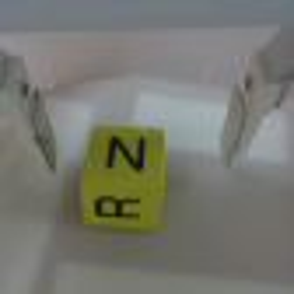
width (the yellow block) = 0.033 meters
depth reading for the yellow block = 0.152 meters
